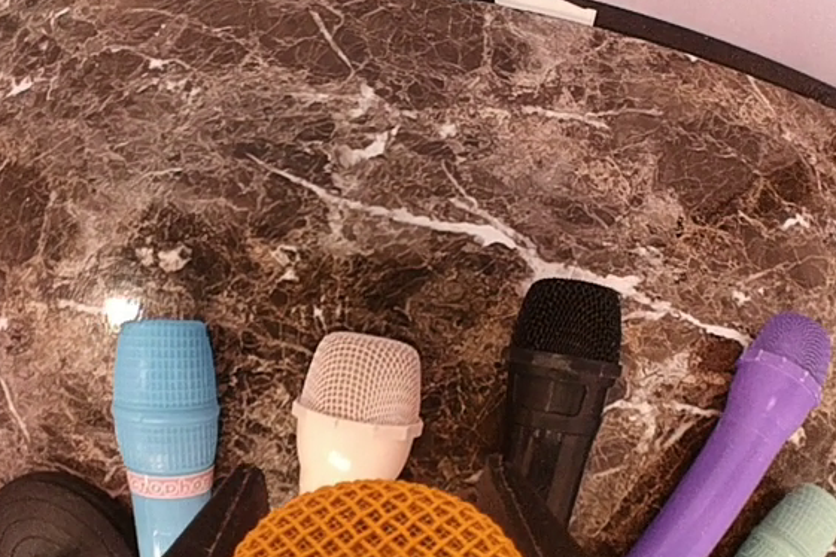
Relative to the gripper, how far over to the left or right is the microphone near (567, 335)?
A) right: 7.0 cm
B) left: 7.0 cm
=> A) right: 7.0 cm
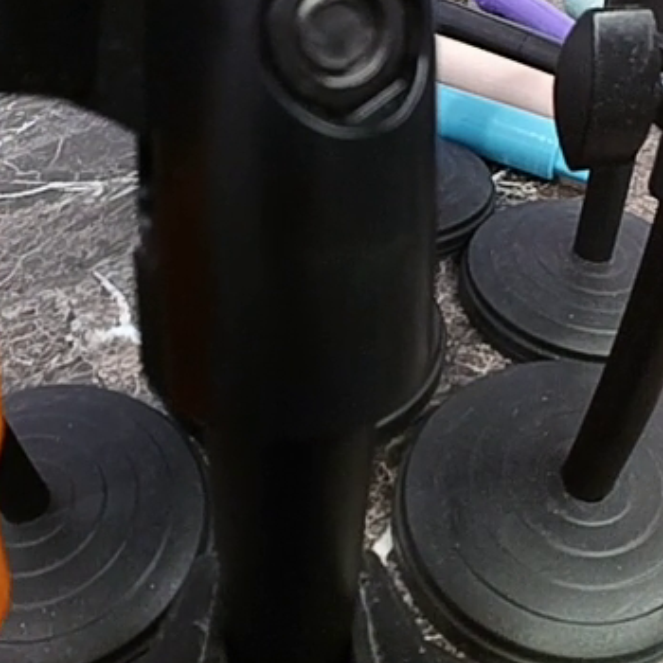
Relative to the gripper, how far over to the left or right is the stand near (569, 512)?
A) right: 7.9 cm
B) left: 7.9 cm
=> A) right: 7.9 cm
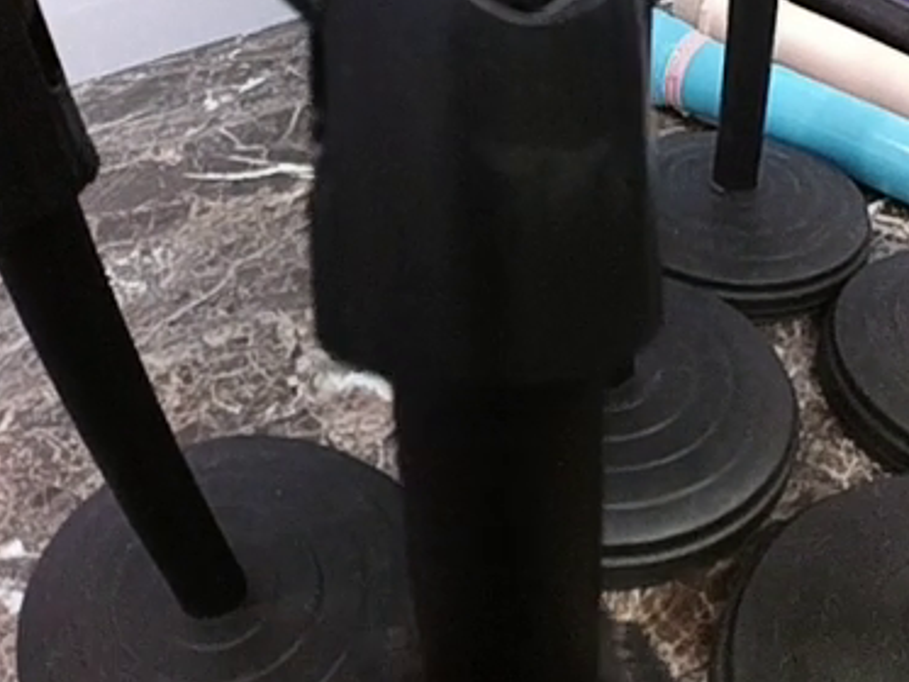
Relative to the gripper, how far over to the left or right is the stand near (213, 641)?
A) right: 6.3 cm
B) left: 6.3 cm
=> B) left: 6.3 cm
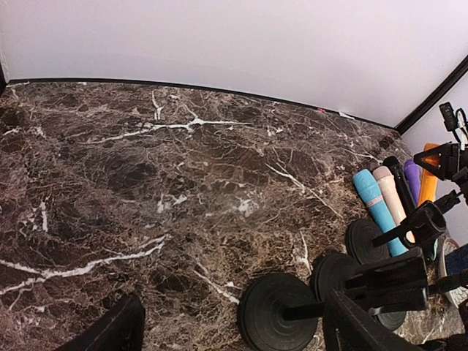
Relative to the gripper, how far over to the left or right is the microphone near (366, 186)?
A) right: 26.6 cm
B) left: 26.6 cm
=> A) right: 26.6 cm
